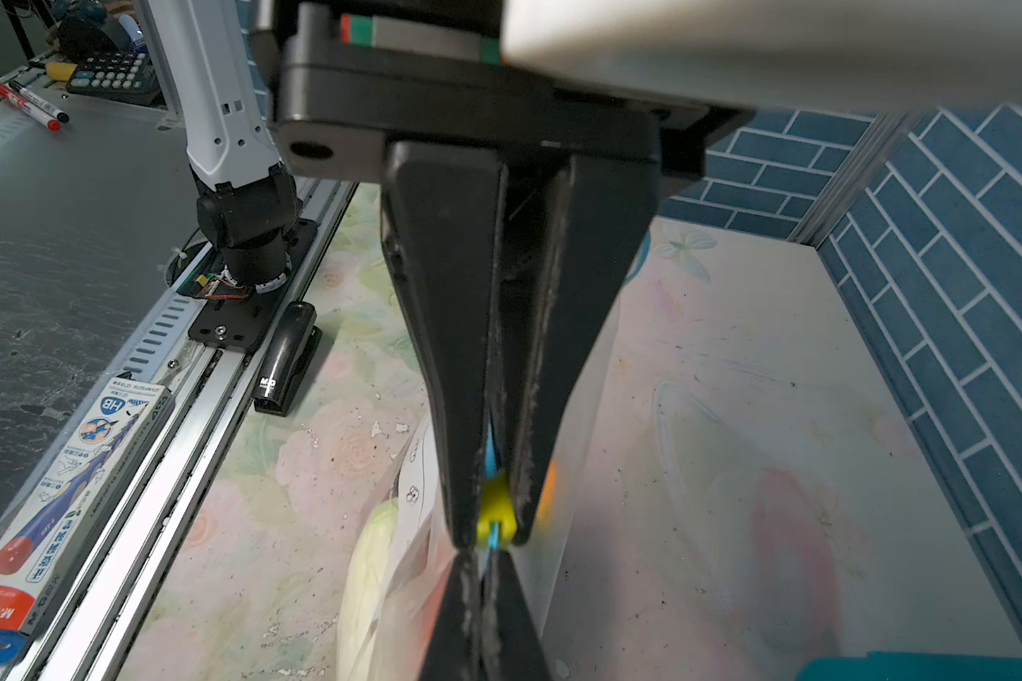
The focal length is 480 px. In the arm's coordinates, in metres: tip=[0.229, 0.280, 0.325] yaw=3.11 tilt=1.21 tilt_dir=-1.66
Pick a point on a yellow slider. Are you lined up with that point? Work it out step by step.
Yellow slider: pixel (496, 505)
Spot straight below the gripper: below the image
Error right in the image ~ 0.007 m
Error up in the image ~ 0.014 m
Image right, in the arm's axes = (cos(yaw), sin(yaw)) = (cos(3.11), sin(3.11)) = (-1.000, 0.032)
Image up, in the arm's axes = (-sin(yaw), cos(yaw)) = (-0.032, -1.000)
Move = error right * image right + error up * image up = 0.007 * (-1.000, 0.032) + 0.014 * (-0.032, -1.000) = (-0.007, -0.014) m
New position = tip + move = (0.229, 0.280) + (-0.007, -0.014) = (0.222, 0.266) m
Length of the move = sqrt((-0.007)**2 + (-0.014)**2) = 0.016 m
Lined up (within 0.02 m)? 0.016 < 0.02, so yes
